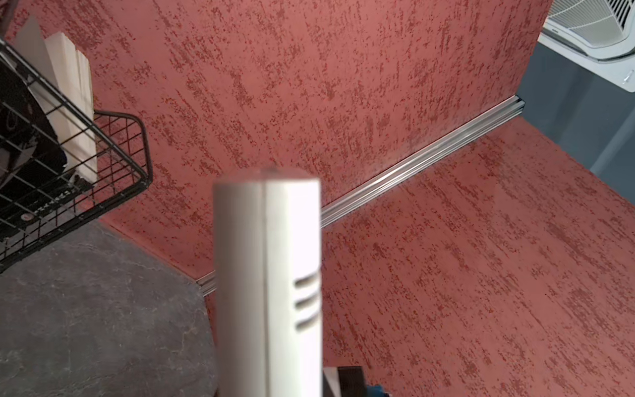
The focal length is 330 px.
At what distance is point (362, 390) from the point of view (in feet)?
1.040

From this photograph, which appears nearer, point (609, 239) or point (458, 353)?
point (458, 353)

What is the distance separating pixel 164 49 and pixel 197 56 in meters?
0.045

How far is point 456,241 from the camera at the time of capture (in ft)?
2.699

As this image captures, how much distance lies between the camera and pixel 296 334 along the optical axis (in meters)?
0.048

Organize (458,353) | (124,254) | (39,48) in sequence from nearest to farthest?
(39,48)
(124,254)
(458,353)

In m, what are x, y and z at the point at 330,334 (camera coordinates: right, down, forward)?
(0.023, 0.290, 0.780)

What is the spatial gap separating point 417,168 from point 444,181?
0.235ft

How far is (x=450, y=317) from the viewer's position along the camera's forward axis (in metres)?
0.753

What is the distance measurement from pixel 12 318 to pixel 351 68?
0.571m

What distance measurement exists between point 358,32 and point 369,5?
0.124 ft

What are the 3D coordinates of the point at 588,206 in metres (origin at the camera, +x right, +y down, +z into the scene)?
(0.572, 0.016, 0.807)

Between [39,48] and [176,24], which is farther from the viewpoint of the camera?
[176,24]

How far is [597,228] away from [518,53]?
14.94 inches

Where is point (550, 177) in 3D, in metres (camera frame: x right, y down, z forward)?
(0.526, -0.045, 0.851)

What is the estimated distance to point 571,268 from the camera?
756 mm

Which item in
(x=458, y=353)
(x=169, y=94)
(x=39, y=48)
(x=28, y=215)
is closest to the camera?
(x=28, y=215)

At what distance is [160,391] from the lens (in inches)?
19.50

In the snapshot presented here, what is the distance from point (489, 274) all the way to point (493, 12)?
1.597ft

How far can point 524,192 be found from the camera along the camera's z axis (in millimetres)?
847

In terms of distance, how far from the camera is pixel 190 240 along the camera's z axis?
73.6cm

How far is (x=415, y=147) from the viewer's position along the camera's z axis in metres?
0.884

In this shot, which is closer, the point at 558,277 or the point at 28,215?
the point at 28,215
